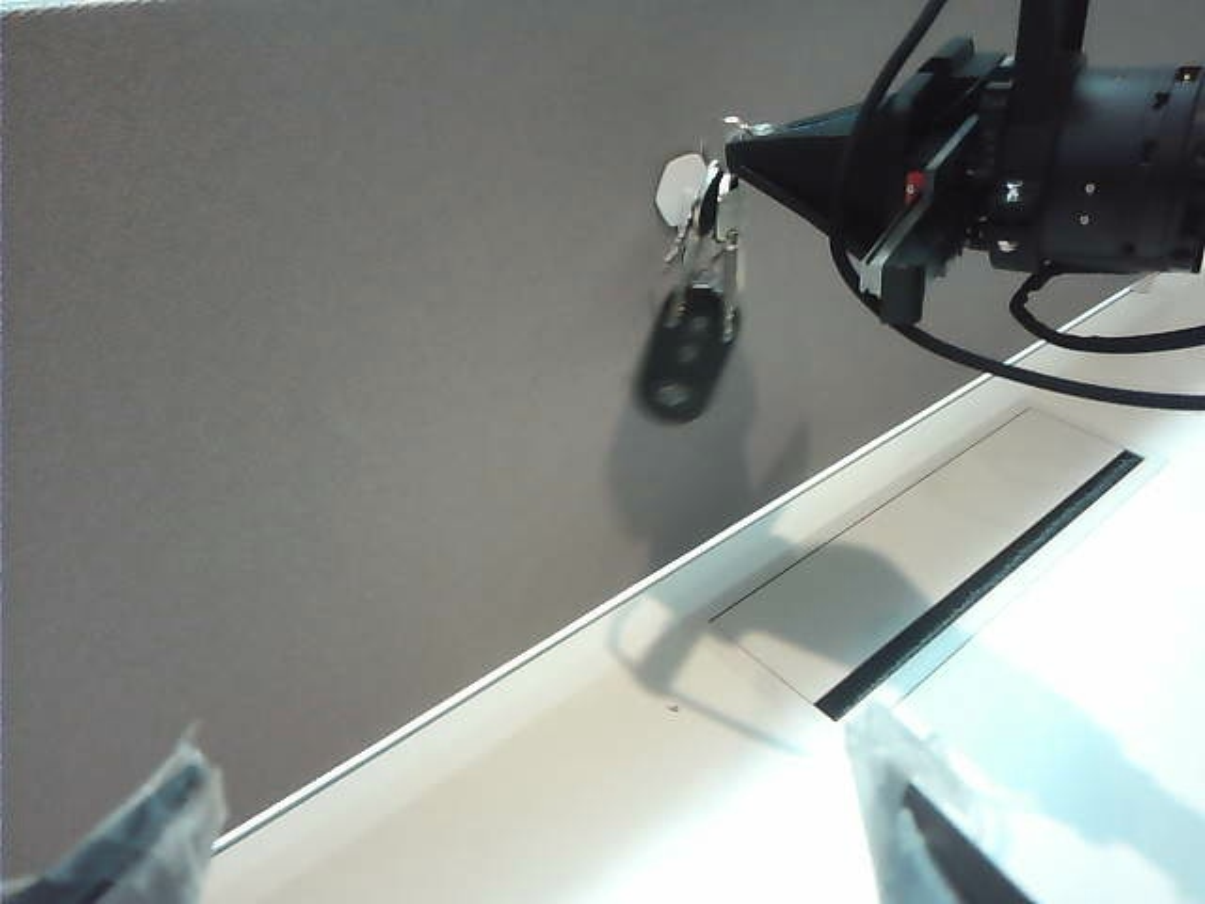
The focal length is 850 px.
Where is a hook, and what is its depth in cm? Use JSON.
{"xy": [678, 189], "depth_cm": 37.6}
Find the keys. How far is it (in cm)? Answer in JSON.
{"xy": [693, 321], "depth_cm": 42.5}
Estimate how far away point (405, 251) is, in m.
0.304
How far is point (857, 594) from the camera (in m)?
0.522
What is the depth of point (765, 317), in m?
0.462
